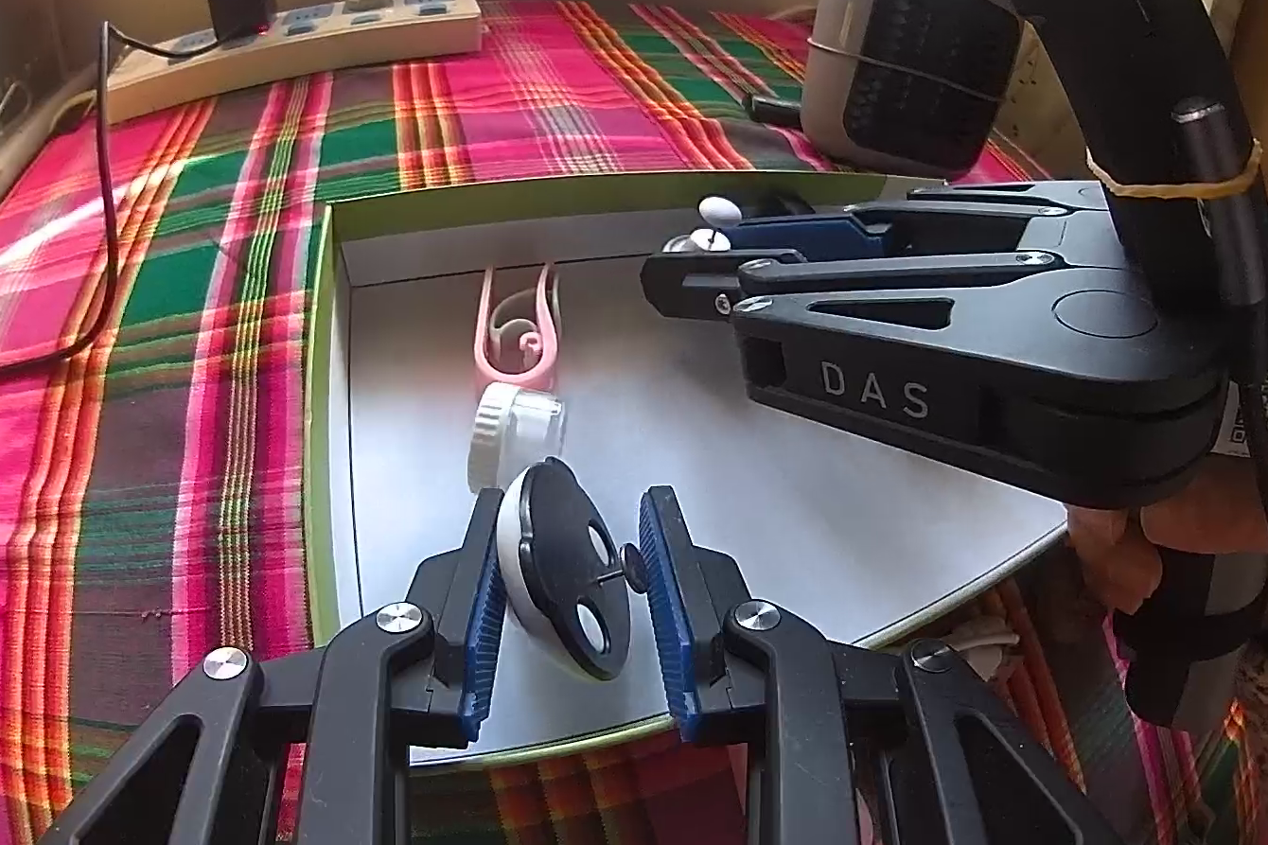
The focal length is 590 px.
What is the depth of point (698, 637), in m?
0.075
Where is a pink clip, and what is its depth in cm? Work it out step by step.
Position in the image: (518, 334)
Endpoints: (477, 322), (557, 328)
Span in pixels = sqrt((557 - 477)^2 + (328 - 322)^2) = 80 px
Actual span: about 2.1 cm
Depth = focal length * actual span / span in pixels = 590 * 2.1 / 80 = 15.5 cm
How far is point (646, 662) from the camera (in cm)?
11.7
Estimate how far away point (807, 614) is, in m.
0.126
